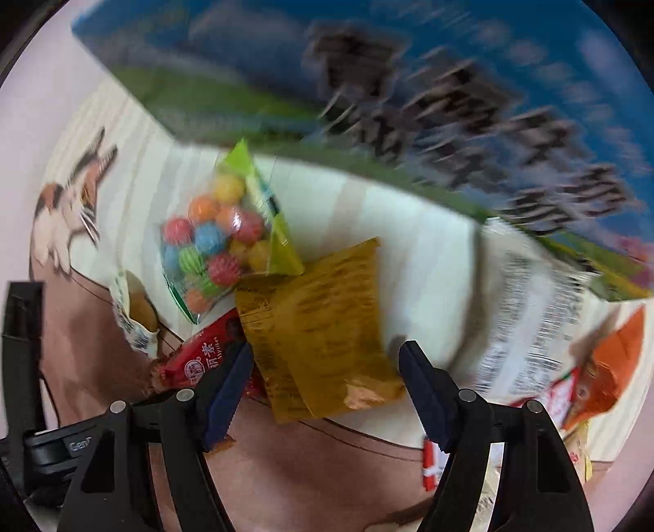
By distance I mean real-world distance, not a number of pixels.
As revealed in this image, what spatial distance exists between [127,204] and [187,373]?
15.4 centimetres

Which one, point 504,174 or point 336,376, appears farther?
point 336,376

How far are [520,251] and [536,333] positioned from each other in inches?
1.62

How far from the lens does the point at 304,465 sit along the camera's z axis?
0.141m

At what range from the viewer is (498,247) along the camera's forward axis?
0.095 m

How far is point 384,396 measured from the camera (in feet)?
0.356

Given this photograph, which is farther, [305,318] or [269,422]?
[269,422]

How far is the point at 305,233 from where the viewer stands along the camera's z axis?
0.402 feet

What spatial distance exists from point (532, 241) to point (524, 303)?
0.099 ft

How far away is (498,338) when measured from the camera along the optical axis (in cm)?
9.4

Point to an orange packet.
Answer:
[613,360]

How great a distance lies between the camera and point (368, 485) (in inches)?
5.18

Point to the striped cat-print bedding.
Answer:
[70, 205]

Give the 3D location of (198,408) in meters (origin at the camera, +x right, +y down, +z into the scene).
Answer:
(-0.042, 0.042, 0.066)

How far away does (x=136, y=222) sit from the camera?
0.160 m

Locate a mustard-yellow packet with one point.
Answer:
(323, 327)

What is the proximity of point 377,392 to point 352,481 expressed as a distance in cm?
9.2

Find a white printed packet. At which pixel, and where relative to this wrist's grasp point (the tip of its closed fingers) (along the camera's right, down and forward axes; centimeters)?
[527,311], offset (9.2, -2.1, -3.9)

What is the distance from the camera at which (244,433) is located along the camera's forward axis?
15.0cm

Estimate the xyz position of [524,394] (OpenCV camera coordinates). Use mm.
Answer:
(104, 61, 93)

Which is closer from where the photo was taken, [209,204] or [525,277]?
[525,277]
